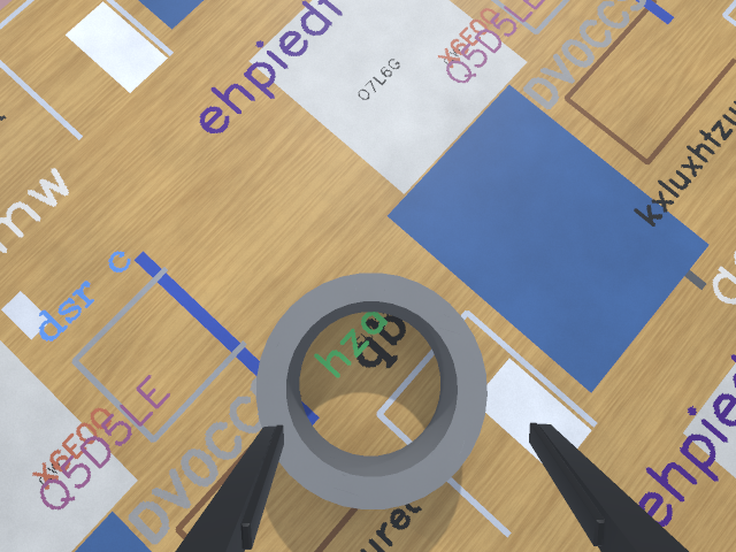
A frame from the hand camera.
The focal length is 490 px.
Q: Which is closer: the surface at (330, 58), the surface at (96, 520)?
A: surface at (96, 520)
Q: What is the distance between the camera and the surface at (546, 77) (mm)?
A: 298
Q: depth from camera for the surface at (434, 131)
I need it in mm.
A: 291
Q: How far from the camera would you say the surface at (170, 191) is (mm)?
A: 282
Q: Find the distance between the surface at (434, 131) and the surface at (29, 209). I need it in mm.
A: 236
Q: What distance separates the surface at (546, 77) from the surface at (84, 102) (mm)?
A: 276
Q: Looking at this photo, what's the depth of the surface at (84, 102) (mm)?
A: 291
